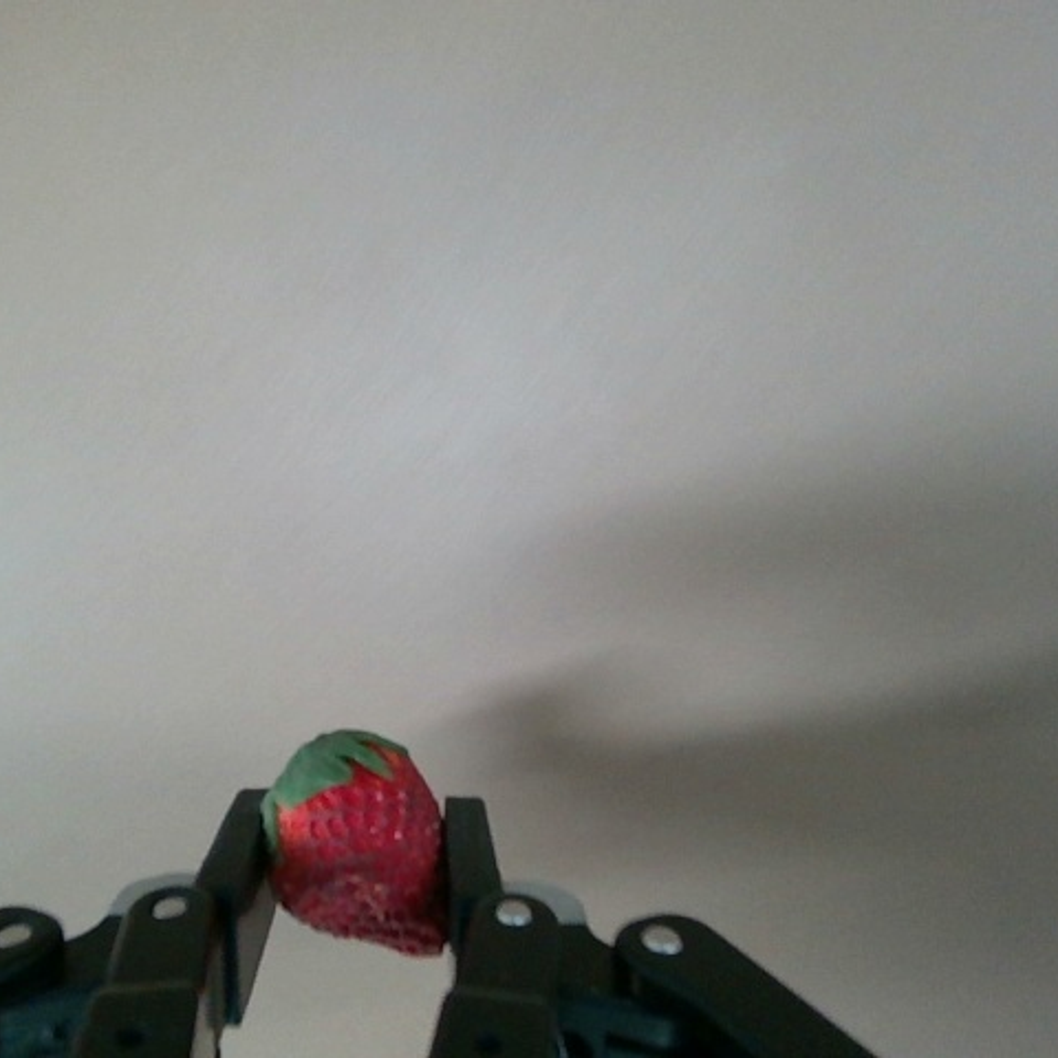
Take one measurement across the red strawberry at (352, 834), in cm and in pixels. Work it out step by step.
Actual size ~ 3.5 cm
Edge pixels: (347, 730), (359, 939)
Apparent size = sqrt((359 - 347)**2 + (939 - 730)**2) = 209 px
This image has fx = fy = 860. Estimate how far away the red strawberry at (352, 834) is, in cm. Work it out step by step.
Depth = focal length * actual size / apparent size = 860 * 3.5 / 209 = 14.4 cm
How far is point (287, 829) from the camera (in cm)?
14.3
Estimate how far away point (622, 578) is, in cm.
21.6
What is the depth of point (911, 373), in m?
0.19
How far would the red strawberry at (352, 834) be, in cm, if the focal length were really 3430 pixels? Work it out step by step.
Depth = focal length * actual size / apparent size = 3430 * 3.5 / 209 = 57.4 cm
